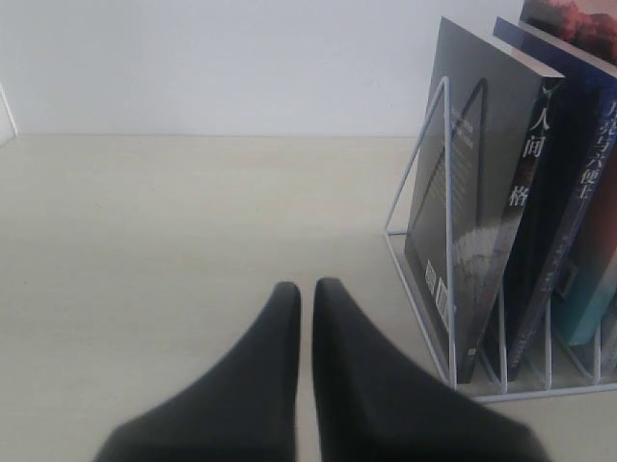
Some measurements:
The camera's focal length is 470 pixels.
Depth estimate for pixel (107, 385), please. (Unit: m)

Roughly 0.340 m

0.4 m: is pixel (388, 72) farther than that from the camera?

Yes

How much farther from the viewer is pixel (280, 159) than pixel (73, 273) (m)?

Roughly 0.196 m

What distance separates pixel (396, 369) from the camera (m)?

Roughly 0.076 m

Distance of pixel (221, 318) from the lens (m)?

Roughly 0.392 m

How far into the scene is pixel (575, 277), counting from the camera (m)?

Roughly 0.313 m

